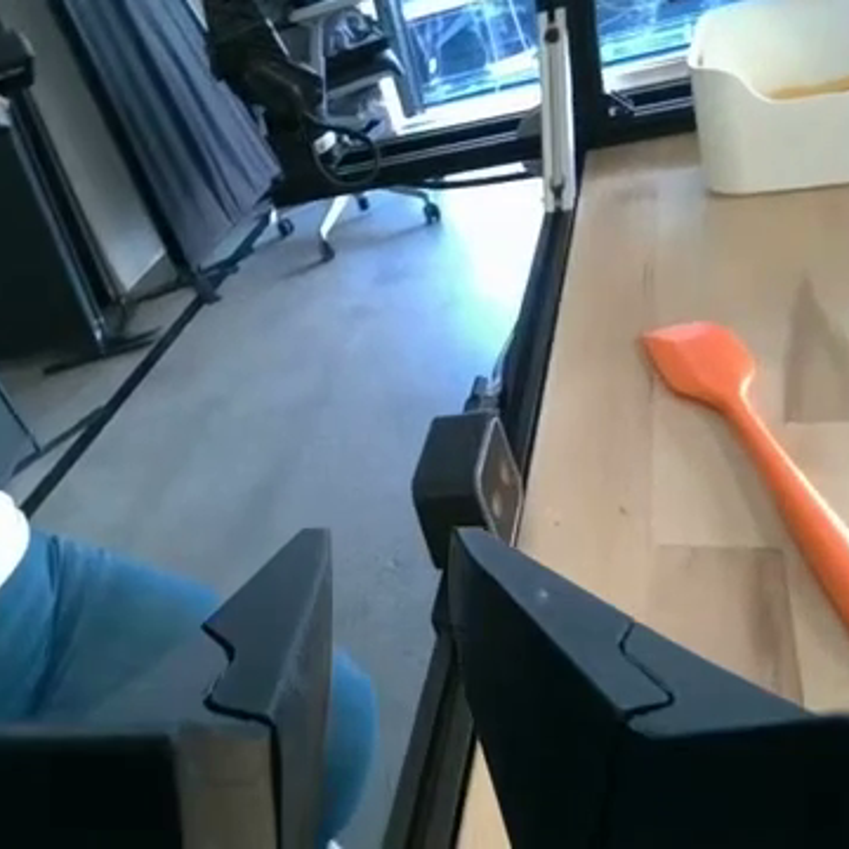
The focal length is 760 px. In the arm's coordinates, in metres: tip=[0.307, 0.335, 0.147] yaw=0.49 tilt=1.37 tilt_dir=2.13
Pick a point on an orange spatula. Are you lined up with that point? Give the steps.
Orange spatula: at (699, 354)
Going straight down, the gripper lands: below the picture
Error right in the picture ≈ 0.123 m
Error up in the picture ≈ 0.233 m
Picture right, in the arm's axes = (cos(yaw), sin(yaw)) = (cos(0.49), sin(0.49)) = (0.882, 0.471)
Picture up, in the arm's axes = (-sin(yaw), cos(yaw)) = (-0.471, 0.882)
Move = error right × picture right + error up × picture up = 0.123 × (0.882, 0.471) + 0.233 × (-0.471, 0.882) = (-0.001, 0.263) m
Goal = tip + move = (0.307, 0.335) + (-0.001, 0.263) = (0.306, 0.598) m
Length of the move = √((-0.001)² + 0.263²) = 0.263 m
Lined up (within 0.02 m)? 0.263 ≥ 0.02, so no
